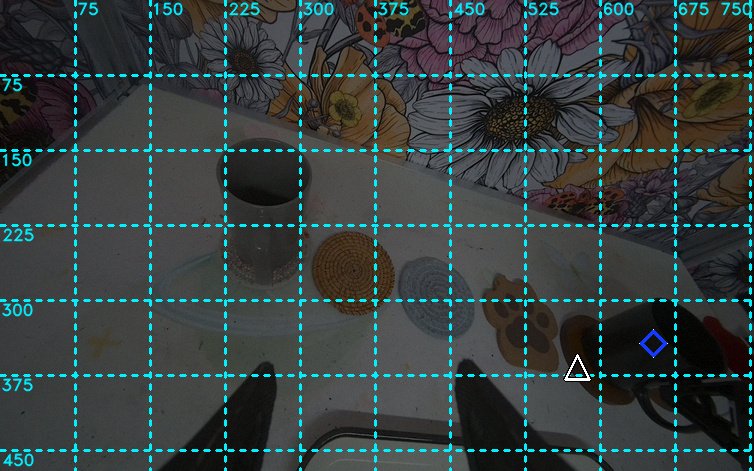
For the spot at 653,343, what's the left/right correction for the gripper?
31.8 centimetres right
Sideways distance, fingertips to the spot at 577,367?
28.9 centimetres right
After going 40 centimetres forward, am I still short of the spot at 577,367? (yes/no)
no
